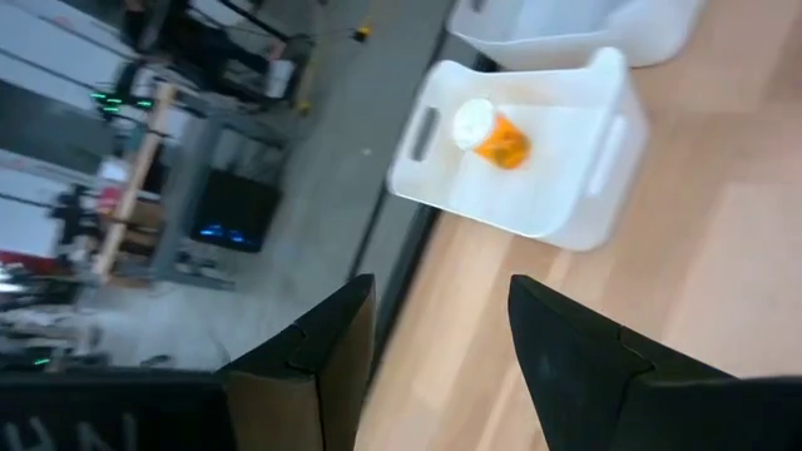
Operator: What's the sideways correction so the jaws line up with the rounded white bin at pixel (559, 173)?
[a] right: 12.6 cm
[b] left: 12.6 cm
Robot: [a] right: 12.6 cm
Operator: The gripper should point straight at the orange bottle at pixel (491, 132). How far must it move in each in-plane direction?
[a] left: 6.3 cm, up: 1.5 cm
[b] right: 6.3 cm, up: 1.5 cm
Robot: [b] right: 6.3 cm, up: 1.5 cm
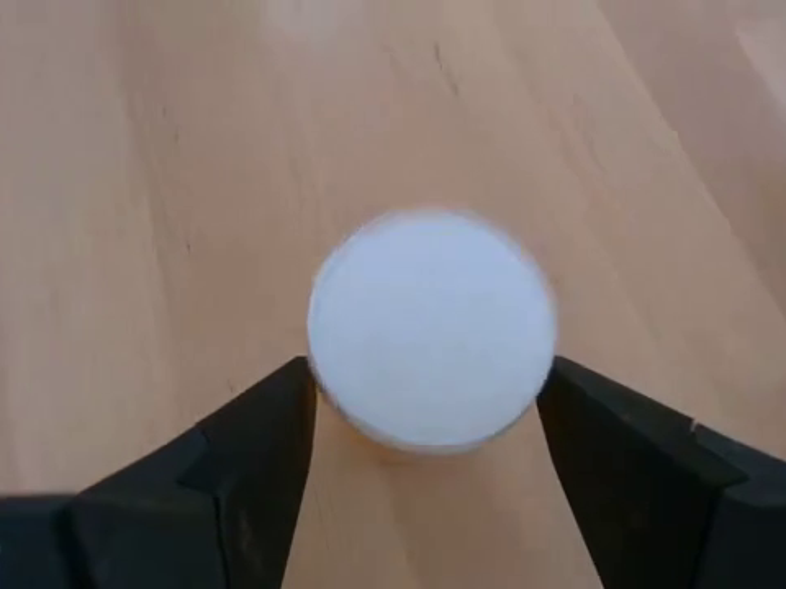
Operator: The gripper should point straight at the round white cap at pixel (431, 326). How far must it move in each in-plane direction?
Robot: left: 0.3 cm, up: 1.5 cm
